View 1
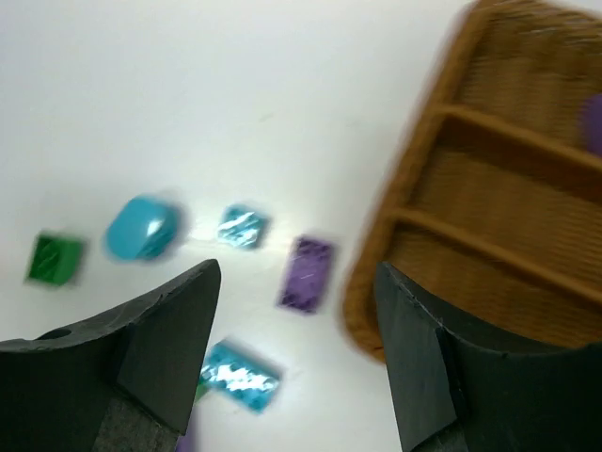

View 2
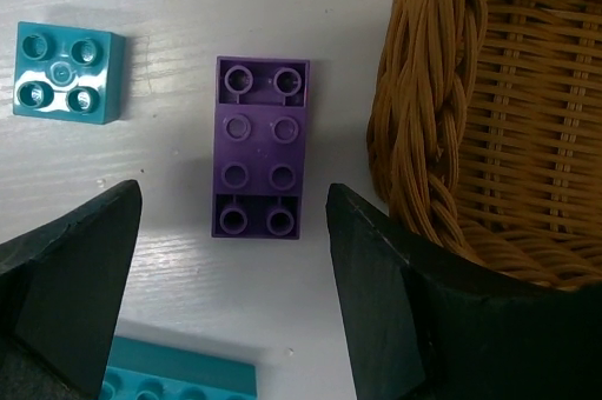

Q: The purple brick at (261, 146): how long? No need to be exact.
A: The object referred to as the purple brick at (261, 146) is roughly 6 cm long.
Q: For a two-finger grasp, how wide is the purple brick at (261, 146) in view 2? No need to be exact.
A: From the image, the width of the purple brick at (261, 146) in view 2 is estimated at 3 cm.
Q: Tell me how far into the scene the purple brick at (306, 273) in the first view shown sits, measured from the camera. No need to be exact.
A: The depth of the purple brick at (306, 273) in the first view shown is 31 cm.
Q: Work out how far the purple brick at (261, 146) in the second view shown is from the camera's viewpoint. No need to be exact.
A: The purple brick at (261, 146) in the second view shown appears at a camera distance of 16 cm.
